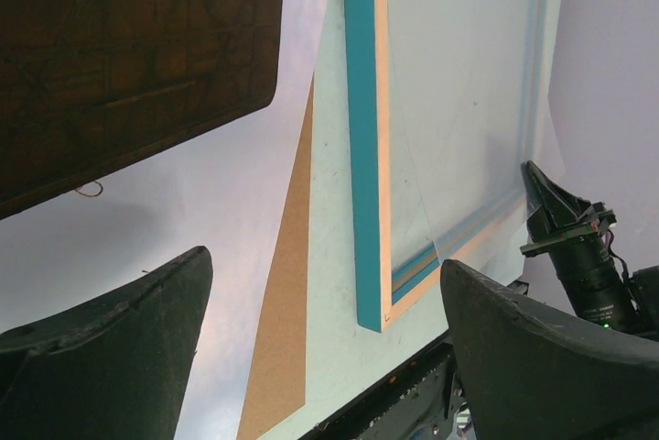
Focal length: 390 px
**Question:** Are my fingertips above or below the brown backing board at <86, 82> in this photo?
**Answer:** Below

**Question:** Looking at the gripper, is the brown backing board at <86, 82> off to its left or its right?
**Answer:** Left

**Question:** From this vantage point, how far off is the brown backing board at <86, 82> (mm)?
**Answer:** 126 millimeters

